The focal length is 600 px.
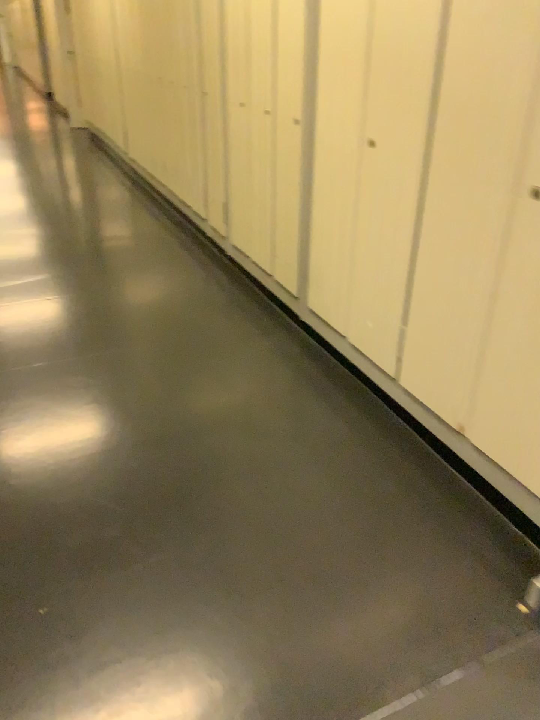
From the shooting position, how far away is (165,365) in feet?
8.70

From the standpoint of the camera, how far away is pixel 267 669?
1410 millimetres

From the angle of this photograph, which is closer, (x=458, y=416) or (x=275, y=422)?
(x=458, y=416)

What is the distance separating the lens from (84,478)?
6.50 ft

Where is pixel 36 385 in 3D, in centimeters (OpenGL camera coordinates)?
(-97, -14, -249)

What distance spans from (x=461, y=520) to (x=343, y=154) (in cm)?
133

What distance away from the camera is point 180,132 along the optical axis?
3.95 m

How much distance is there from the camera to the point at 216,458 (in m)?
2.09

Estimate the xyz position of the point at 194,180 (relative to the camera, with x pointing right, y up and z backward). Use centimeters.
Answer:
(-49, 113, -391)

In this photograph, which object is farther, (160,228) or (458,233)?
(160,228)

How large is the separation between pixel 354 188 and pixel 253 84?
982 mm

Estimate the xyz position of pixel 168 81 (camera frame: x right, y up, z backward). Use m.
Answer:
(-0.67, 1.80, -3.97)

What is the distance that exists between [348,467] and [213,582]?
2.14 feet

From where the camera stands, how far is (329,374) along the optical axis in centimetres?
258

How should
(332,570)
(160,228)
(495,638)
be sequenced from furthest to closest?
(160,228), (332,570), (495,638)

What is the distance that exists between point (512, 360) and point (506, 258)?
272 millimetres

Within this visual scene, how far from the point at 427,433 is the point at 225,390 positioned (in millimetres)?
844

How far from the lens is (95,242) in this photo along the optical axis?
4078 mm

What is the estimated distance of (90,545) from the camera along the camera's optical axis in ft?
5.67

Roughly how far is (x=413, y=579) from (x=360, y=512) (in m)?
0.28

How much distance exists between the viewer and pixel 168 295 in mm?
3328

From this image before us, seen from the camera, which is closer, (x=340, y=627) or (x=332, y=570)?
(x=340, y=627)

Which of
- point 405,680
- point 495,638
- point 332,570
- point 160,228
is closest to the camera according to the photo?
point 405,680
